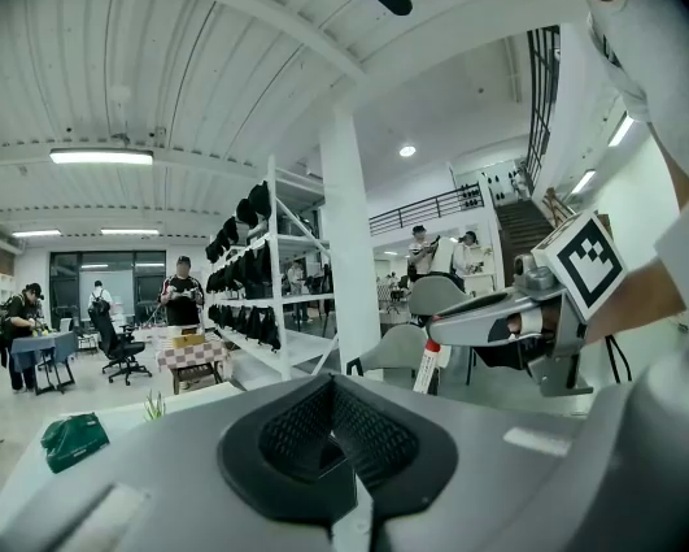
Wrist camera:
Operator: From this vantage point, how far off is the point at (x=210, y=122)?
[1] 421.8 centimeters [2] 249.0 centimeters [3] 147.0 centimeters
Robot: [3]
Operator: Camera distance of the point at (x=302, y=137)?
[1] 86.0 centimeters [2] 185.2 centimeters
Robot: [2]
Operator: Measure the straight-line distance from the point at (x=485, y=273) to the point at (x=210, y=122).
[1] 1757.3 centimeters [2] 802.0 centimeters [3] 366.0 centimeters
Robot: [3]
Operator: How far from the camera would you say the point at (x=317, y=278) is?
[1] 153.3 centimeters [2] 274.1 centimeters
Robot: [1]
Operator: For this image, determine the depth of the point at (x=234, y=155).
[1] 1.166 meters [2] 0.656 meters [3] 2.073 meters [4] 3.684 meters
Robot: [3]
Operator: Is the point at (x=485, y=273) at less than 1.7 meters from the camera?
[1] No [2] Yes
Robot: [1]
